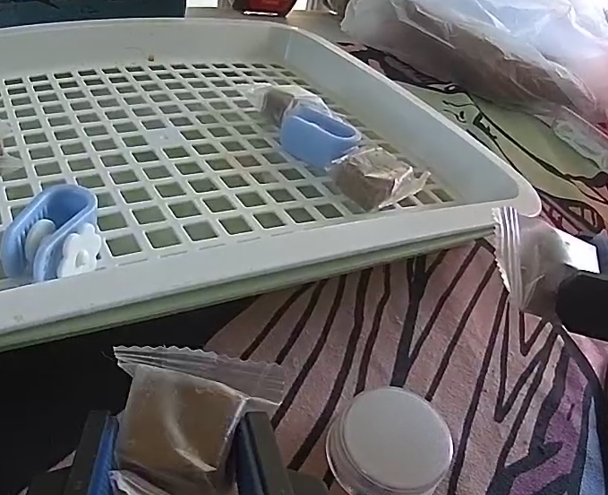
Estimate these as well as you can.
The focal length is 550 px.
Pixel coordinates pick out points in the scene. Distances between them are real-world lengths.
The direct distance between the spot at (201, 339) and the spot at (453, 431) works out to 95 millimetres.
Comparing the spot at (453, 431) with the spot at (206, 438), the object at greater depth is the spot at (453, 431).
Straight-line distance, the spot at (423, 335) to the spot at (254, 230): 80 millimetres.
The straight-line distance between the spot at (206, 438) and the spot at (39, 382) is 74 millimetres.
